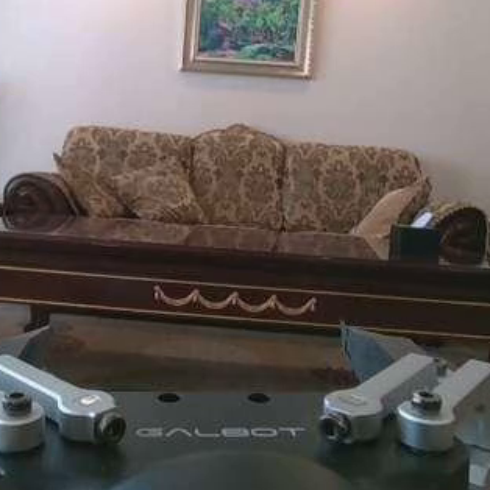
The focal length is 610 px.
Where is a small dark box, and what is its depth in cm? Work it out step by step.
Position in the image: (415, 244)
Opposite edges: (389, 241), (440, 246)
Span in pixels = √((440 − 389)² + (246 − 241)²) = 51 px
True span ≈ 14.8 cm
Distance from the camera = focal length × true span / span in pixels = 610 × 14.8 / 51 = 177.0 cm
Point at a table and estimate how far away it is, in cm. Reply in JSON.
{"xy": [225, 273], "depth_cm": 171.2}
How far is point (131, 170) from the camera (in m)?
3.42
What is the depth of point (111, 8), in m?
3.78
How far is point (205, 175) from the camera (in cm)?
347.9
